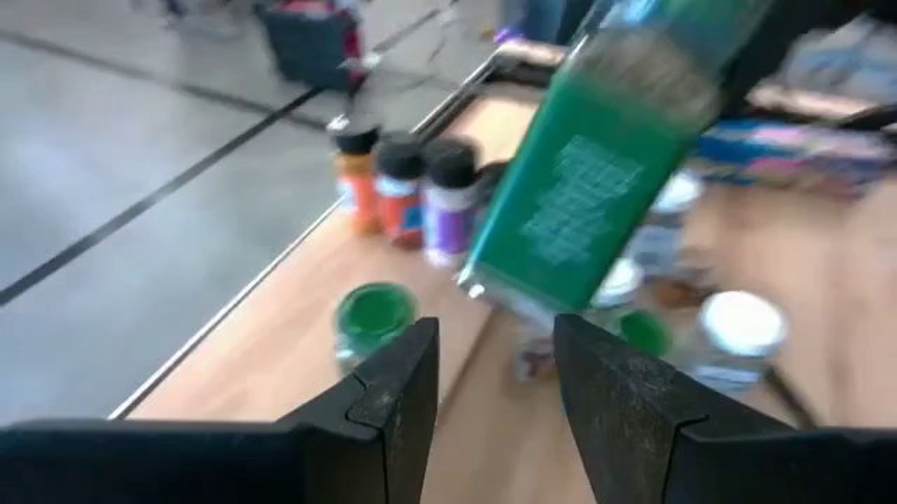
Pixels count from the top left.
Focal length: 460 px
Operator question: how far should I jog the arm left/right and up/down to center on the black cap seen at column 450, row 153, in cm? Number only. Positive means left and up.
[1.2, 1.1]

Report fingertip-to-green-capped spice jar seen at column 374, row 312 range. Use cm. Number only.
14.7

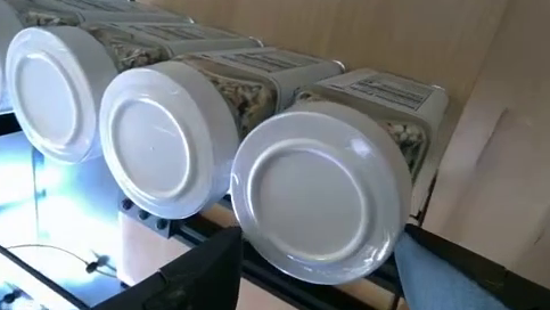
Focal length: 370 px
Operator question: how far should I jog the arm left/right and up/down to center on the spice jar seen at column 66, row 59, in cm? Number only. Positive means left and up.
[7.6, 5.1]

Report fingertip-to-white-capped jar seen at column 186, row 104 range. Use cm. Number only.
5.4

